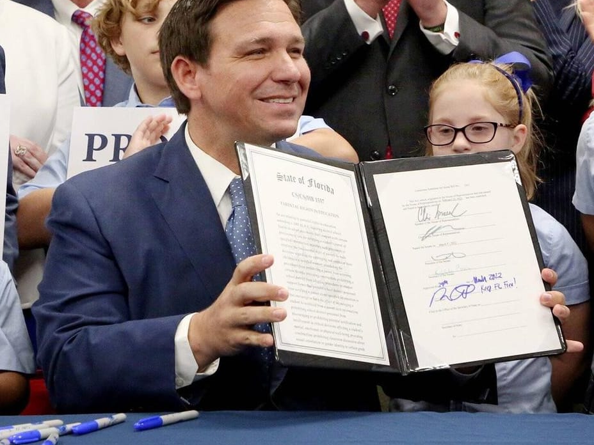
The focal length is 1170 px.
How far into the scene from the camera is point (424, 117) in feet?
10.7

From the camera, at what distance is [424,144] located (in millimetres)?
3206

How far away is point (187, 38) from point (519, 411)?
1.16 meters

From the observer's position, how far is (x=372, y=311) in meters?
2.05

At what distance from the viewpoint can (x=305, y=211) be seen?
2041 mm

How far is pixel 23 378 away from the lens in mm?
2604

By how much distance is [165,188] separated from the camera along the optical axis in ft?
7.75

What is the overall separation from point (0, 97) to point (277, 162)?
3.96 feet

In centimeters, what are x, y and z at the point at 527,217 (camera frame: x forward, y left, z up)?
(220, -44, 1)

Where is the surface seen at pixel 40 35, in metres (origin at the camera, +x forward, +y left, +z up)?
(3.90, 0.85, 0.62)

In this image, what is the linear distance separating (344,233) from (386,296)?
0.45 ft

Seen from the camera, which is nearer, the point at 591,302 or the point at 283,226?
the point at 283,226

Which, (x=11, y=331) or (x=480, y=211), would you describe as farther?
(x=11, y=331)

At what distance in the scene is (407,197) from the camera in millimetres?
2169

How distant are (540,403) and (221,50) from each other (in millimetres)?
1136

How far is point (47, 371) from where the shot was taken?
7.46 feet

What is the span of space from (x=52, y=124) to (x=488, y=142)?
1.53m

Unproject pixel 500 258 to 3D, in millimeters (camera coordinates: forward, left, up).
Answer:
(2163, -377, -67)

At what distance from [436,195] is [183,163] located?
0.54 meters

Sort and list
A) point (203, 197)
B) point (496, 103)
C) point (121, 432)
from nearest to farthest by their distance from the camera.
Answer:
point (121, 432) → point (203, 197) → point (496, 103)

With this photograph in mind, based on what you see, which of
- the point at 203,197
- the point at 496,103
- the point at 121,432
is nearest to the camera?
the point at 121,432

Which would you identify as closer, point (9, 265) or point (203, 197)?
point (203, 197)

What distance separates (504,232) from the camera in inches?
85.9
